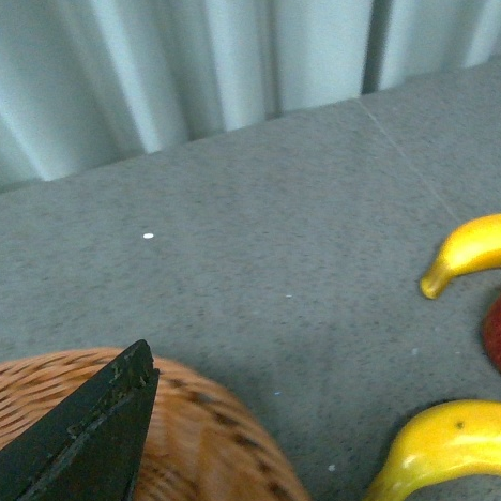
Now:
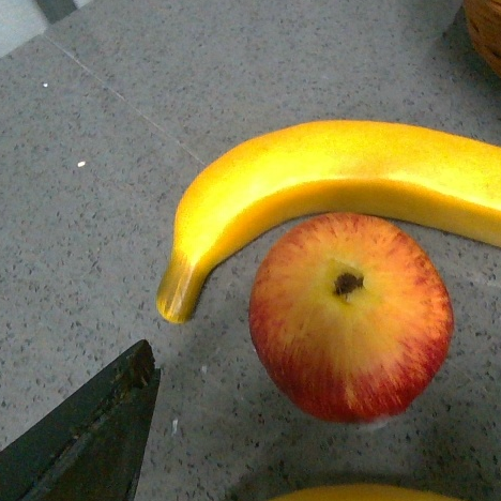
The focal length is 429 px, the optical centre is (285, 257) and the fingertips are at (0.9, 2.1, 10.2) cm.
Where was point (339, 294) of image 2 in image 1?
out of view
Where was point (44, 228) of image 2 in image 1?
[348, 216]
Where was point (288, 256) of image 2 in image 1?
out of view
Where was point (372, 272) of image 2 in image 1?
out of view
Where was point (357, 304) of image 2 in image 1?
out of view
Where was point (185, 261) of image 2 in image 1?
[446, 265]
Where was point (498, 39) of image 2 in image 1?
out of view
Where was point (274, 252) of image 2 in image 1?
out of view
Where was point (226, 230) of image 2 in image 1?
[477, 258]
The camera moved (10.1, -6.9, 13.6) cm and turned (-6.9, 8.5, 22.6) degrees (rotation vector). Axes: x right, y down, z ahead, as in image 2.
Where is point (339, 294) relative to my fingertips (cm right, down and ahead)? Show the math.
Same point in image 1: out of view, so can't triangulate
Estimated depth ≈ 12.9 cm
Right of the camera = (x - centre x) × depth / focal length = (339 - 285) × 12.9 / 429 = 1.6 cm
Down from the camera = (y - centre y) × depth / focal length = (294 - 257) × 12.9 / 429 = 1.1 cm
Offset = (right, down, depth) - fingertips = (1.6, 1.1, 12.9) - (0.9, 2.1, 10.2) = (0.7, -1.0, 2.7) cm
Would the fingertips close on that exact spot? no
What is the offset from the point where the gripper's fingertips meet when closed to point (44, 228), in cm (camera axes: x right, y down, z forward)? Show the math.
Same point in image 1: (348, 216)
Lens distortion: small
With the camera's turn undone = (348, 216) rotated by (6.9, -8.5, -22.6) degrees = (255, 156)
Parallax in x = 255 - 44 = 211 px
Pixels from centre = 255 - 285 = -30 px
Depth = (focal length × move right - pixels from centre × move ahead) / parallax = (429 × 10.1 - (-30) × 13.6) / 211 = (4332.9 - (-408)) / 211 = 4740.9 / 211 = 22.5 cm
Right of the camera ≈ -12.8 cm
Down from the camera ≈ -1.5 cm
Offset = (right, down, depth) - fingertips = (-12.8, -1.5, 22.5) - (0.9, 2.1, 10.2) = (-13.7, -3.6, 12.3) cm
Would the fingertips close on that exact spot? no
